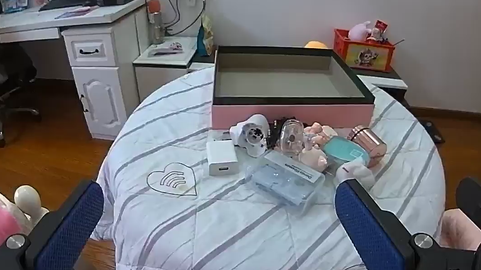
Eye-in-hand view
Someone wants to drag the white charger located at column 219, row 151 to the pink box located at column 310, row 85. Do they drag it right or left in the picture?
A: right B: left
A

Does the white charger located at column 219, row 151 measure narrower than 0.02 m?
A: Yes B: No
B

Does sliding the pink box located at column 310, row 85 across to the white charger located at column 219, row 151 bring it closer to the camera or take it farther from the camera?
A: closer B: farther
A

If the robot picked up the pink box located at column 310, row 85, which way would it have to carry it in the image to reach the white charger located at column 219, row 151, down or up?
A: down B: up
A

